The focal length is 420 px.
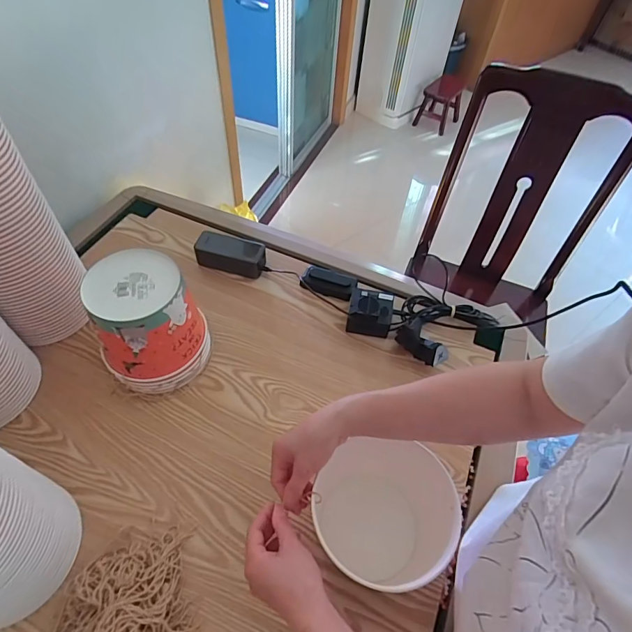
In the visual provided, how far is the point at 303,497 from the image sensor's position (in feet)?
1.562

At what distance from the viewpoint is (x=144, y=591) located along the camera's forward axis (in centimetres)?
47.5

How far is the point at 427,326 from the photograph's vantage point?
2.538 ft

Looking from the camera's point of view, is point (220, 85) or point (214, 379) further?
point (220, 85)

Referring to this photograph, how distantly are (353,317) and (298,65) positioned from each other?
1879 millimetres

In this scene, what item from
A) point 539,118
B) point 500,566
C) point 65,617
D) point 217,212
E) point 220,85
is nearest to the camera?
point 500,566

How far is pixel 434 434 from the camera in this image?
0.442 meters

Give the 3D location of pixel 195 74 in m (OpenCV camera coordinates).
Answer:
(-0.371, -0.744, 1.296)

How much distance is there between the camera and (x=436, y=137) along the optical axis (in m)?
2.603

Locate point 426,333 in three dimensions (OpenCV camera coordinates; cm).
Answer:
(20.3, 3.3, 77.2)

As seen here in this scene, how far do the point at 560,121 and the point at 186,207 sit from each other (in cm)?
91.8

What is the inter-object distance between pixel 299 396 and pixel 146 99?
113.9 centimetres

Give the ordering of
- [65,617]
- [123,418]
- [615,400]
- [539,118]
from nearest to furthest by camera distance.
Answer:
1. [615,400]
2. [65,617]
3. [123,418]
4. [539,118]

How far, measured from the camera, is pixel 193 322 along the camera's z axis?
63.5 cm

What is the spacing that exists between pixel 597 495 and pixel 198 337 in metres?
0.537

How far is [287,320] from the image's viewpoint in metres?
0.768

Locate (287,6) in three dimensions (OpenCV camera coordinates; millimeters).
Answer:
(-133, -1458, 1979)

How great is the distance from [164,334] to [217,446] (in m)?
0.186

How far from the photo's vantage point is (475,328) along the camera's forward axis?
771mm

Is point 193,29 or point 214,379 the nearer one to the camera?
point 214,379

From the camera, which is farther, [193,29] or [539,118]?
[193,29]

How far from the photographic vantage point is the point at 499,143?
2570 millimetres

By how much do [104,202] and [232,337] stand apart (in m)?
0.542
